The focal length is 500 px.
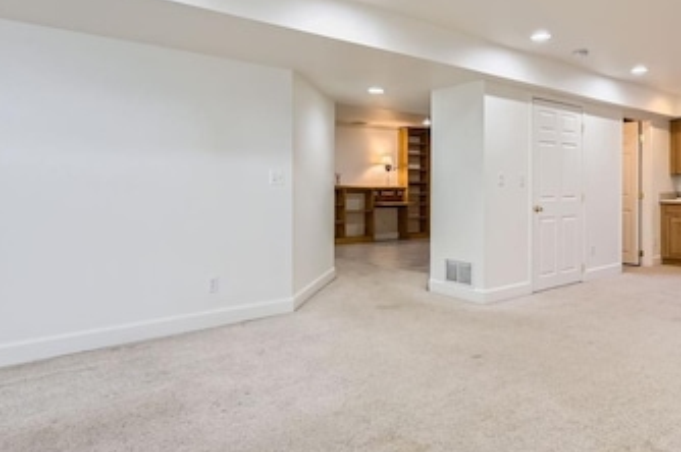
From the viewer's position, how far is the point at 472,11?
357 cm

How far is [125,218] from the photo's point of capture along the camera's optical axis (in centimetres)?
403

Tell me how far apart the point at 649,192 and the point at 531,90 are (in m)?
3.05

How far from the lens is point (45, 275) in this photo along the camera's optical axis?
3812mm

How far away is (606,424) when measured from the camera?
7.46 ft

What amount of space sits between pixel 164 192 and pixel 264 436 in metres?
2.30

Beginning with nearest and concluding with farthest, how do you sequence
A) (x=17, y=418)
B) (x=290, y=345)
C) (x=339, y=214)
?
(x=17, y=418) → (x=290, y=345) → (x=339, y=214)

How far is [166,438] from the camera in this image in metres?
2.55

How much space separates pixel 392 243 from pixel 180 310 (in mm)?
5885

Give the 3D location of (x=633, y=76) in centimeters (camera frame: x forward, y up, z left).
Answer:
(526, 178, -349)

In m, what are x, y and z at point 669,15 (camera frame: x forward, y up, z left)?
(3.31, 1.62, -2.53)

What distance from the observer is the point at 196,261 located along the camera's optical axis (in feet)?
14.1

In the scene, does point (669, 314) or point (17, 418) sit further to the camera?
point (669, 314)

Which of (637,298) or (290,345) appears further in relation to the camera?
(637,298)

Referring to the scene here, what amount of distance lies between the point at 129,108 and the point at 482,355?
3.11 m

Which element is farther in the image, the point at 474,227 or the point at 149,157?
the point at 474,227

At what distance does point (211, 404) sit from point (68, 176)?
198cm

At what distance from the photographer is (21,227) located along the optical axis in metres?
3.73

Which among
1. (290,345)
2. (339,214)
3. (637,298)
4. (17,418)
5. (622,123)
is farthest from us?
(339,214)

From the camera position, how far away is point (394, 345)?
12.0 ft

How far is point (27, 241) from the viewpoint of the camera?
3.75 meters

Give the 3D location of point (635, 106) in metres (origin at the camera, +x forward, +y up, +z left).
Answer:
(5.70, 1.53, -3.80)

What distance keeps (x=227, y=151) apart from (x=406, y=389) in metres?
2.51
